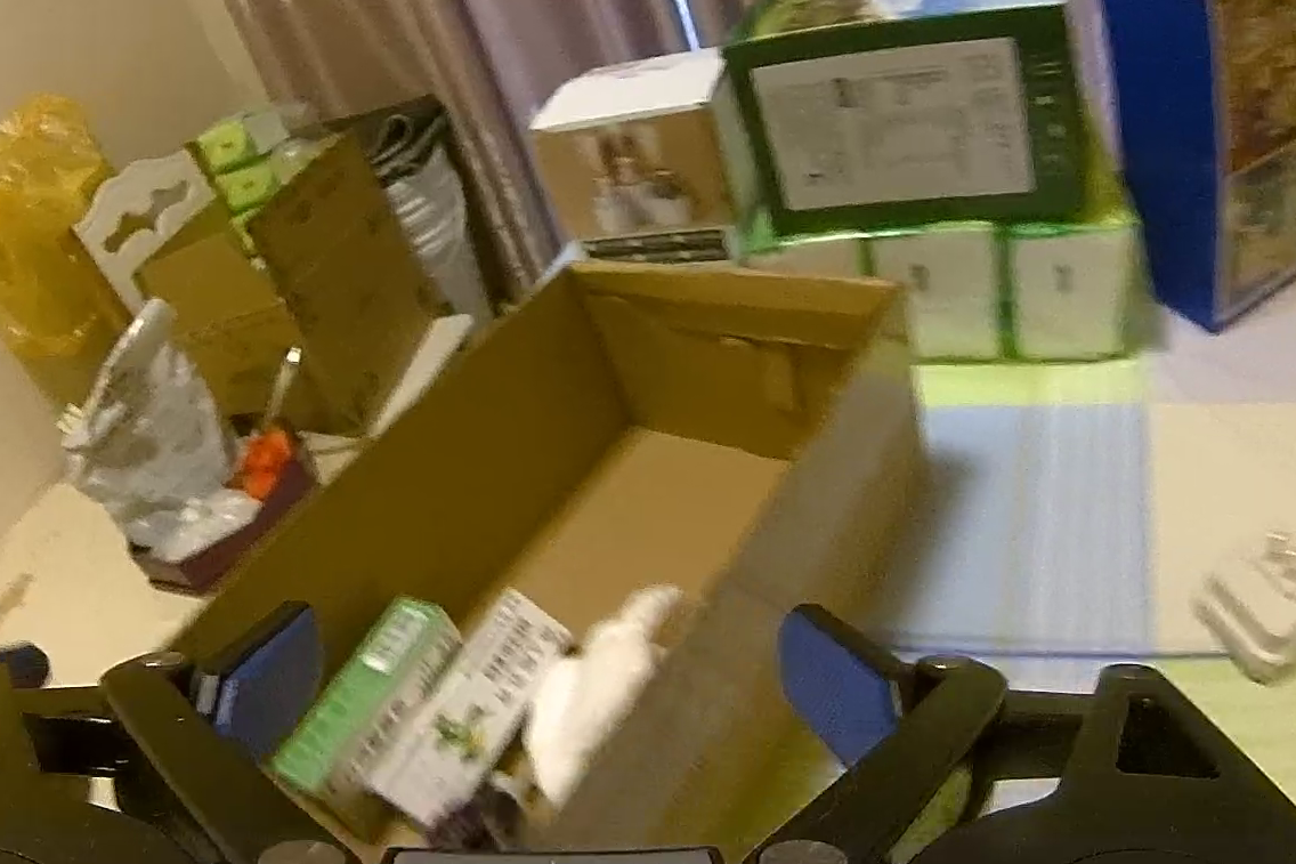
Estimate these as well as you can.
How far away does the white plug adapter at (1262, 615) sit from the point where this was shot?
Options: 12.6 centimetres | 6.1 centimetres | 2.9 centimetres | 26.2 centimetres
26.2 centimetres
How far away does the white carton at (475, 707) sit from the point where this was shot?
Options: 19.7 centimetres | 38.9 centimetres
38.9 centimetres
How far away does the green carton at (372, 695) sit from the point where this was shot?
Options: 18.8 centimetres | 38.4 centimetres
38.4 centimetres
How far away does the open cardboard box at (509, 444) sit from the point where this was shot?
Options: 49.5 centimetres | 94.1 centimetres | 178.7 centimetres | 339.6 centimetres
49.5 centimetres
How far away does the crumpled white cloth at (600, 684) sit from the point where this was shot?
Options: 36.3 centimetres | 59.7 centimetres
36.3 centimetres
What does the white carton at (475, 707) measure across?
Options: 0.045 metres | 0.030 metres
0.045 metres
